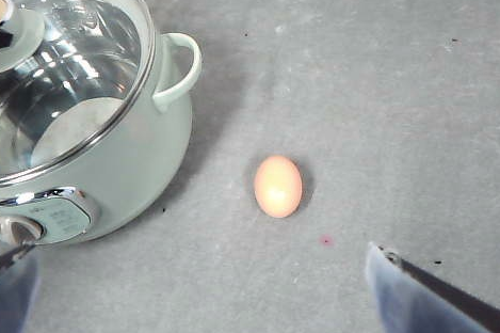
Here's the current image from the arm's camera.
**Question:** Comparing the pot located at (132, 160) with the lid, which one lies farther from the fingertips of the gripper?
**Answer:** lid

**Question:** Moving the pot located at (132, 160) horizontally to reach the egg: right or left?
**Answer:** right

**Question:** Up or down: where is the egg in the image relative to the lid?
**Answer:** down

